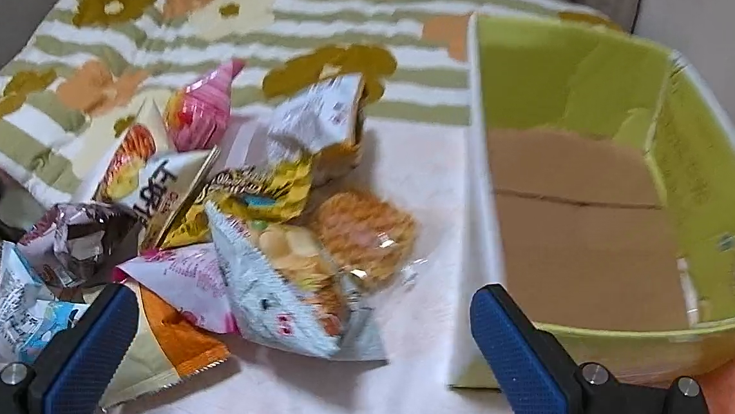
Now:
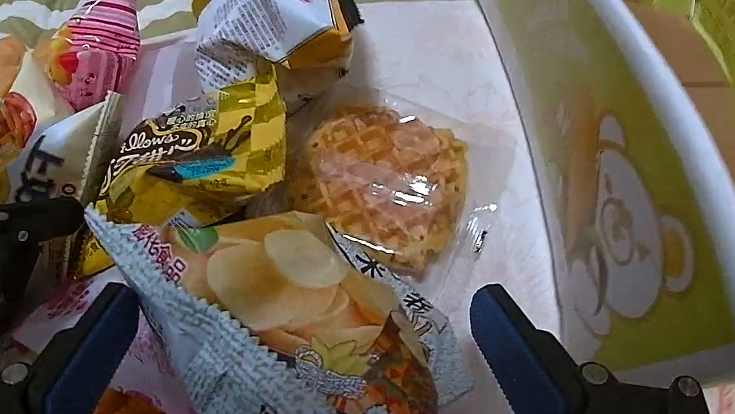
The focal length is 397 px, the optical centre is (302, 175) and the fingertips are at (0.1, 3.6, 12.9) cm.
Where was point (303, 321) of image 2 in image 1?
[295, 268]
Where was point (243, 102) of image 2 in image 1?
[288, 173]
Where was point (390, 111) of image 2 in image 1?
[375, 196]
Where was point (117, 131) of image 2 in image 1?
[210, 170]
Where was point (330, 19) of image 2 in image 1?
[346, 136]
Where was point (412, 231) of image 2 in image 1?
[369, 263]
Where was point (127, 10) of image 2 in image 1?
[225, 92]
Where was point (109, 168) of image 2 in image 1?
[203, 190]
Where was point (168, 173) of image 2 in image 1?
[242, 199]
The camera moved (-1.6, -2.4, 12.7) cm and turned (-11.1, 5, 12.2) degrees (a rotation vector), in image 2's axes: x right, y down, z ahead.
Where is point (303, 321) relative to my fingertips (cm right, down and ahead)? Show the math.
Same point in image 1: (295, 268)
Lens distortion: small
Corrected for the turn = (295, 268) rotated by (11.1, -5, -12.2) degrees = (272, 193)
Shift in y = 193 - 321 = -128 px
Pixels from centre = 193 - 175 = 18 px
Depth = (focal length · move down - pixels from centre · move ahead) / shift = (397 · (-2.4) - 18 · 12.7) / (-128) = (-952.8 - 228.6) / (-128) = -1181.4 / (-128) = 9.2 cm
Right of the camera ≈ 0.0 cm
Down from the camera ≈ 3.6 cm
From the fingertips = (right, down, depth) - fingertips = (0.0, 3.6, 9.2) - (0.1, 3.6, 12.9) = (-0.1, 0.0, -3.7) cm
Would the fingertips close on that exact spot? maybe
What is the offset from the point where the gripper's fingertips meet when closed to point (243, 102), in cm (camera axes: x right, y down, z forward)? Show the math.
Same point in image 1: (288, 173)
Lens distortion: small
Corrected for the turn = (288, 173) rotated by (11.1, -5, -12.2) degrees = (244, 102)
Shift in x = 244 - 243 = 1 px, too small to triangulate
Estimated depth ≈ 16.4 cm
Right of the camera = (x - centre x) · depth / focal length = (243 - 302) · 16.4 / 397 = -2.4 cm
Down from the camera = (y - centre y) · depth / focal length = (102 - 175) · 16.4 / 397 = -3.0 cm
From the fingertips = (right, down, depth) - fingertips = (-2.4, -3.0, 16.4) - (0.1, 3.6, 12.9) = (-2.5, -6.6, 3.5) cm
Would the fingertips close on that exact spot? no
